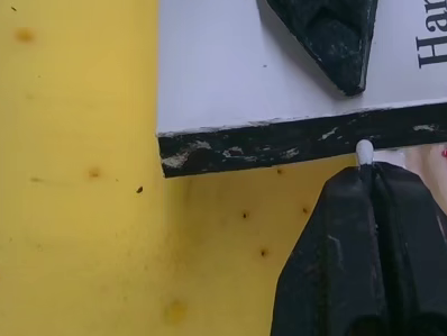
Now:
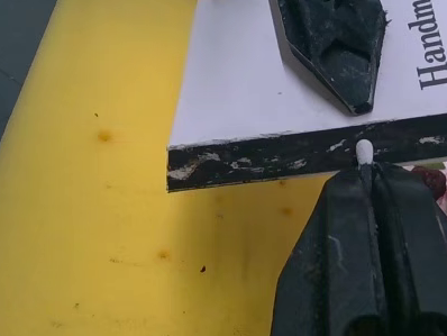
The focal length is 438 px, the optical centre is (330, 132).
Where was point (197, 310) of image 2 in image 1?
[131, 233]
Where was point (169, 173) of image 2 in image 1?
moved
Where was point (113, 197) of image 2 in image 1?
[36, 107]
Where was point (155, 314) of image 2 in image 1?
[83, 237]
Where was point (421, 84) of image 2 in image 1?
moved
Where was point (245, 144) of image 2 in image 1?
moved
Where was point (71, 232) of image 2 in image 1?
out of view
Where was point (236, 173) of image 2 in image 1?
moved
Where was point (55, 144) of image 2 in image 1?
out of view
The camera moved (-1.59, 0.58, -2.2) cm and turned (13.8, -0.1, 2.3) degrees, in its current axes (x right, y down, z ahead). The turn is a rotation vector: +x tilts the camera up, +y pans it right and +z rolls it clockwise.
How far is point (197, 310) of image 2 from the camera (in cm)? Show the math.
Match in image 1: (131, 233)
Lens distortion: small
With the camera's turn undone = (131, 233) rotated by (-13.8, 0.1, -2.3) degrees = (120, 362)
Disparity in x = 120 − 197 = -77 px
Pixels from centre = 120 − 330 = -210 px
Depth = (focal length × move right − pixels from centre × move ahead) / disparity = (438 × (-1.59) − (-210) × (-2.2)) / (-77) = (-696.42 − 462) / (-77) = -1158.42 / (-77) = 15.0 cm
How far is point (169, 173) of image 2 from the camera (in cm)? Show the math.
Match in image 1: it moved, so can't triangulate
Depth ≈ 11.2 cm
